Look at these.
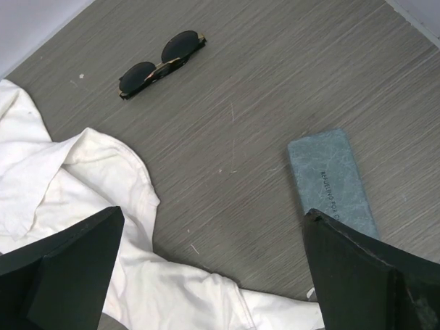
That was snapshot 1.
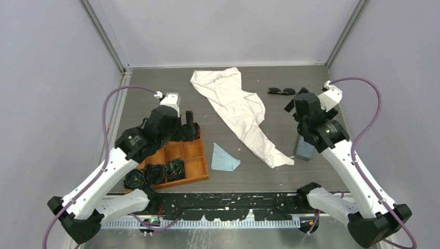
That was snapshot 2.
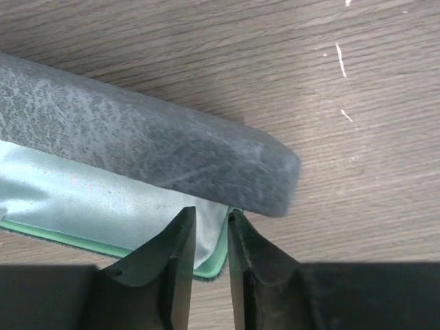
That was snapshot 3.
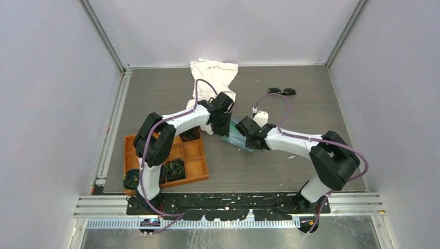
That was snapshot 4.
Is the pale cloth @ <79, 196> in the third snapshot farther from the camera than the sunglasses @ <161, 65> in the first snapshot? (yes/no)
no

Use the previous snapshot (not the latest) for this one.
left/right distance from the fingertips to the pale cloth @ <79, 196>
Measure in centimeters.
6.7 cm left

